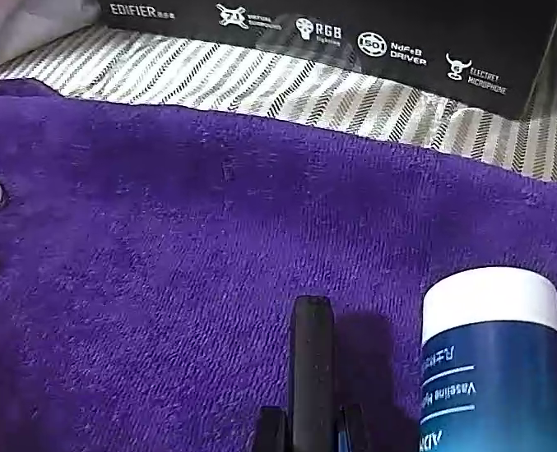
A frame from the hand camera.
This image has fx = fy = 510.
Of point (469, 377) and point (115, 288), which one is farther from the camera?

point (115, 288)

Who is nearer to the camera, point (540, 249) or point (285, 280)?

point (540, 249)

What is the range offset of point (69, 36) behind point (232, 199)?

0.099 metres

Say the depth of point (431, 60).

0.184 metres

Between point (431, 60) and point (469, 377), how far is it?

0.132 metres

How far apart are point (285, 280) and point (69, 36) in real space, point to point?

0.200 metres

